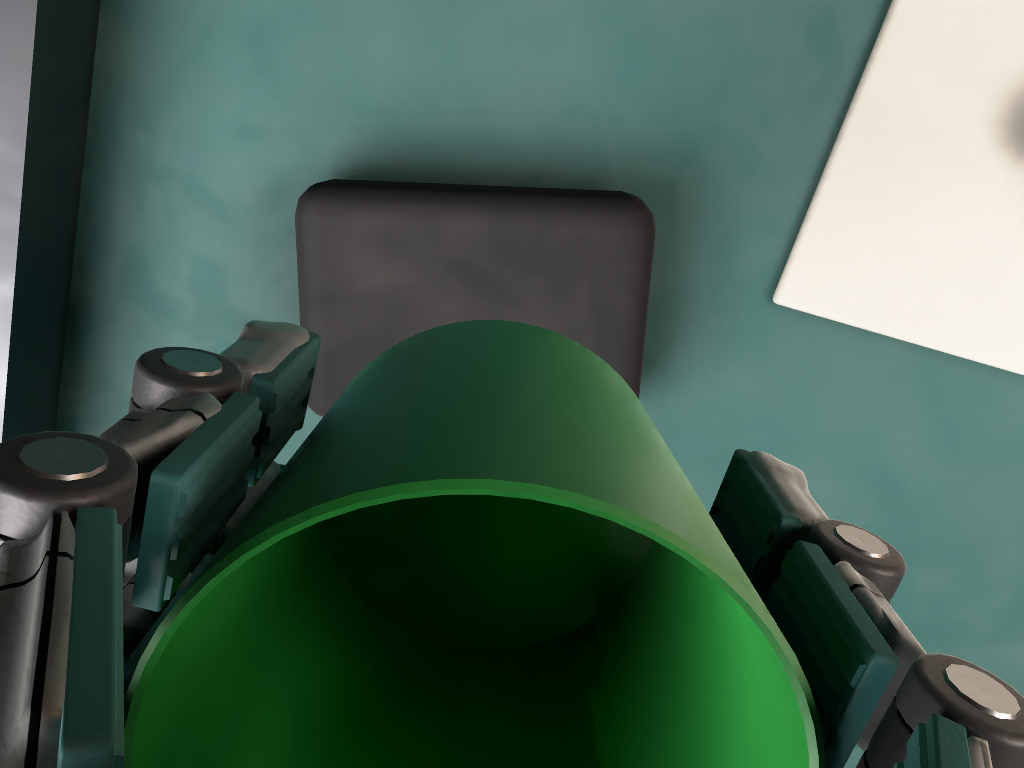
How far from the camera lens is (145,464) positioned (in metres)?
0.10

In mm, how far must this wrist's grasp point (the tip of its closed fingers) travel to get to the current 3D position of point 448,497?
37

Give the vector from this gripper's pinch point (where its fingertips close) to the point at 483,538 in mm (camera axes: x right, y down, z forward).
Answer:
(-4, 7, 38)

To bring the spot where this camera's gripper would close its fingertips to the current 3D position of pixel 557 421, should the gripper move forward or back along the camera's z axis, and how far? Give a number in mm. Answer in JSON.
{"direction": "back", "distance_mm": 35}

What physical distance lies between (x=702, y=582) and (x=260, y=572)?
0.08 metres

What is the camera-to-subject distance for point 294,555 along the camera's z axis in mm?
165

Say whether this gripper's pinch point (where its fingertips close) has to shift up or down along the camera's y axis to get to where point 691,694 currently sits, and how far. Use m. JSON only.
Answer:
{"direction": "down", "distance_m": 0.027}

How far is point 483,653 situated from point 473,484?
0.385 feet

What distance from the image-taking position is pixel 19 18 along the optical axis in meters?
0.26

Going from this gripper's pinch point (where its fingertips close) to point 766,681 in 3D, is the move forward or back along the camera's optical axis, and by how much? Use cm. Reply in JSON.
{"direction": "back", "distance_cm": 3.4}

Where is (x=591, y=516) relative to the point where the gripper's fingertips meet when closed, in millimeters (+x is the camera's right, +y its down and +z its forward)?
(20, 2, 36)

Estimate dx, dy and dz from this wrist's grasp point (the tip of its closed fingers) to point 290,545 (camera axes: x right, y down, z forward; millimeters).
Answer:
(-41, 4, 15)

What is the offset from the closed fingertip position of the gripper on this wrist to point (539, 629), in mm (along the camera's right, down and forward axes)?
(9, 30, 45)

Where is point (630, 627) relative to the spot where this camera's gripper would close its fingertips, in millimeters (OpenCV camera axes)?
(28, 25, 29)

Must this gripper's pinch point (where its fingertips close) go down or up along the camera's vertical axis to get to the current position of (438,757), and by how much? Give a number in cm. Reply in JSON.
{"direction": "down", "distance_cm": 4.5}

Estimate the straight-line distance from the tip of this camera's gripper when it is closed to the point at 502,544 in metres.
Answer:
0.04

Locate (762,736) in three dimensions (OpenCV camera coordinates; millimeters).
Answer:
(35, 50, 116)

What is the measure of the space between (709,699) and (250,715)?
76 mm

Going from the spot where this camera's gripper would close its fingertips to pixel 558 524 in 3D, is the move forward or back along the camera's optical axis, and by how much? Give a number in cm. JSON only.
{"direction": "forward", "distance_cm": 3.7}

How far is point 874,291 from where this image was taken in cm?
32.0
